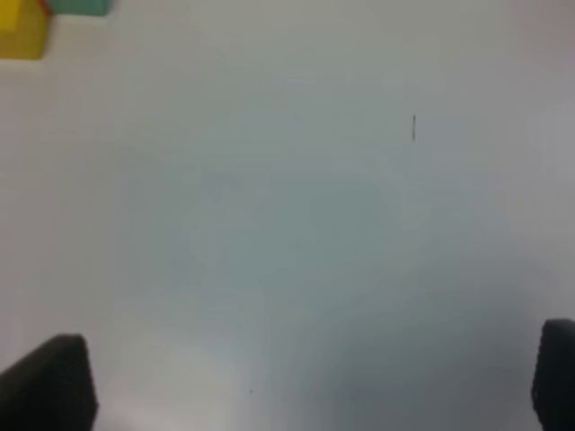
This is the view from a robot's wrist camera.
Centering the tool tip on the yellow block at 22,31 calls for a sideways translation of 17.8 cm to the left.
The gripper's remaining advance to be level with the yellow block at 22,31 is 30.9 cm.
